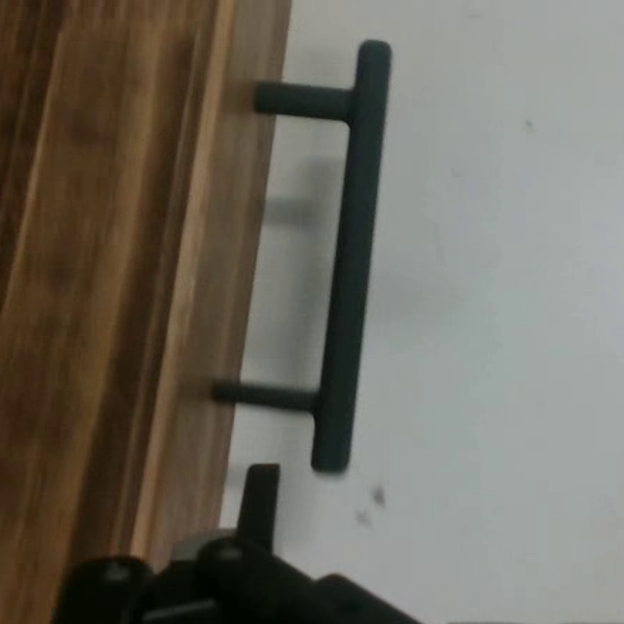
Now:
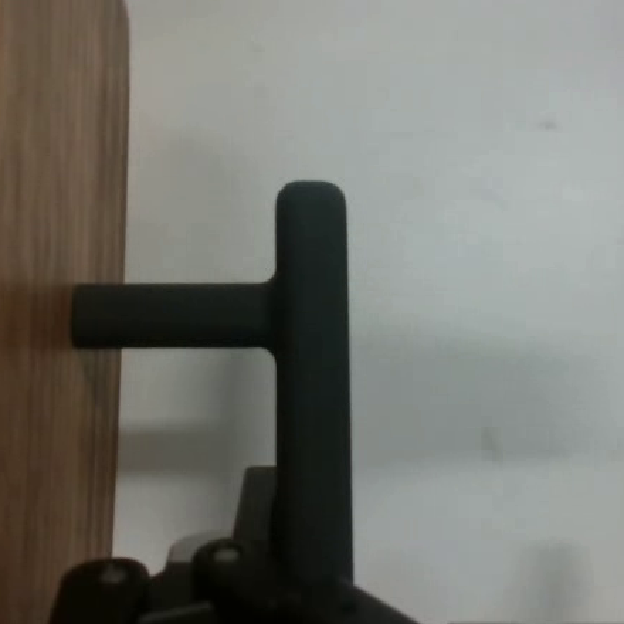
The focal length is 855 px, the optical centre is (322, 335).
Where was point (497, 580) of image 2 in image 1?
out of view
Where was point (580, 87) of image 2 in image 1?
out of view
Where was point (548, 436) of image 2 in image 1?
out of view
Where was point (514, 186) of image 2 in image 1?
out of view
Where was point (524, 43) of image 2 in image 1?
out of view
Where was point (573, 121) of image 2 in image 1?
out of view
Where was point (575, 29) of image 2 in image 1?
out of view
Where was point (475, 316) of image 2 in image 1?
out of view
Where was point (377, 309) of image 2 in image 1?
out of view
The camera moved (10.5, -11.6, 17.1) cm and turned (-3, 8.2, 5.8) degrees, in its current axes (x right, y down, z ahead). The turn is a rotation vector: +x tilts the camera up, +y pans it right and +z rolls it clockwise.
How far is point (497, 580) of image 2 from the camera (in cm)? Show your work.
Same point in image 1: out of view, so can't triangulate
Depth: about 24.4 cm
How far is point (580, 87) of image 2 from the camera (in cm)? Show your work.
Same point in image 1: out of view, so can't triangulate
Depth: about 27.1 cm
